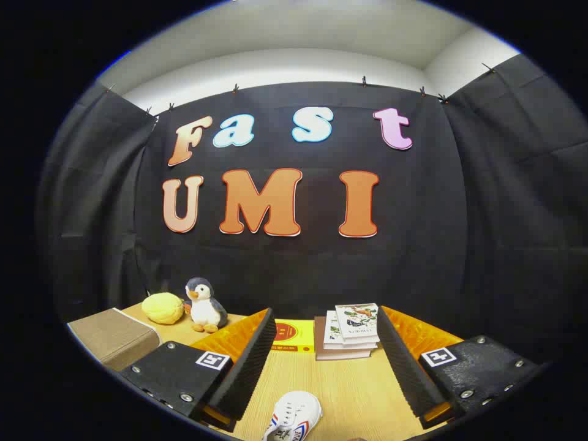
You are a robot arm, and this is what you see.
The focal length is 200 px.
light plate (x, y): No light plate in this image.
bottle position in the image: Not in the image.
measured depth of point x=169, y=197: 94 centimeters.
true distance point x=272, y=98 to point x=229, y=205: 67 centimeters.
